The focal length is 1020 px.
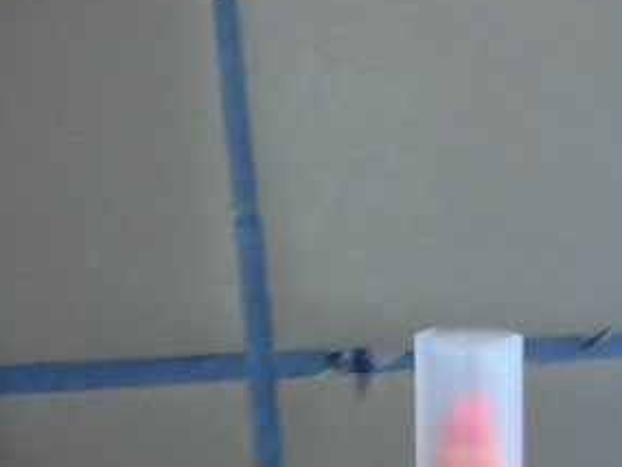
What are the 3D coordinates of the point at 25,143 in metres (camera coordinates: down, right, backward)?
(-0.031, -0.098, -0.360)

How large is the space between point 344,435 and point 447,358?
0.191 m

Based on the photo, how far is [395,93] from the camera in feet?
1.289

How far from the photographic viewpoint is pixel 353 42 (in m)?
0.400

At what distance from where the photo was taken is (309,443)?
330 millimetres

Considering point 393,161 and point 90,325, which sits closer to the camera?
point 90,325

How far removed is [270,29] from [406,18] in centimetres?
5.6

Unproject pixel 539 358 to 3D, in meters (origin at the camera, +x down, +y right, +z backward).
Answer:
(0.044, 0.081, -0.355)

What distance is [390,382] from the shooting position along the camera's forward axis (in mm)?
343

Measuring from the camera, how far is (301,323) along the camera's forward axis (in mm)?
347

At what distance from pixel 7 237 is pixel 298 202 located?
0.098 metres

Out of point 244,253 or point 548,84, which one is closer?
point 244,253

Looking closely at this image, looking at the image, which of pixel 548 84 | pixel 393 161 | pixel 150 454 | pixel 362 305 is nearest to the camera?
pixel 150 454

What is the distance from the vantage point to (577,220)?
0.382 m

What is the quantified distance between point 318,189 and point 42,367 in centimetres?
11.2

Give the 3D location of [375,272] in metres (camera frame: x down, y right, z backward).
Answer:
(0.014, 0.023, -0.360)

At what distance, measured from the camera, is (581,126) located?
0.400m

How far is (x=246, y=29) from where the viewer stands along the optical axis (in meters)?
0.395

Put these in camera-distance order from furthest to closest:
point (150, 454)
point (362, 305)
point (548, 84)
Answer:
1. point (548, 84)
2. point (362, 305)
3. point (150, 454)

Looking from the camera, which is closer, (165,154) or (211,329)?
(211,329)

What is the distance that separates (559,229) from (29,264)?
189mm

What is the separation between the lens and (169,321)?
0.341m

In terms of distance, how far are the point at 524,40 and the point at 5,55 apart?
7.91 inches
